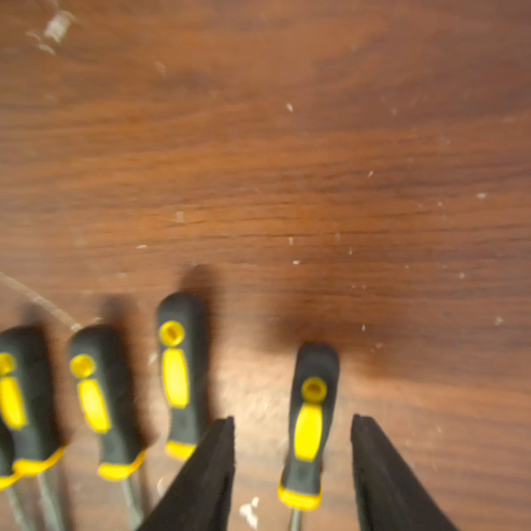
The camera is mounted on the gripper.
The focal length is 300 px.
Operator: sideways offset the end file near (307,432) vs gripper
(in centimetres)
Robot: 0.5cm right
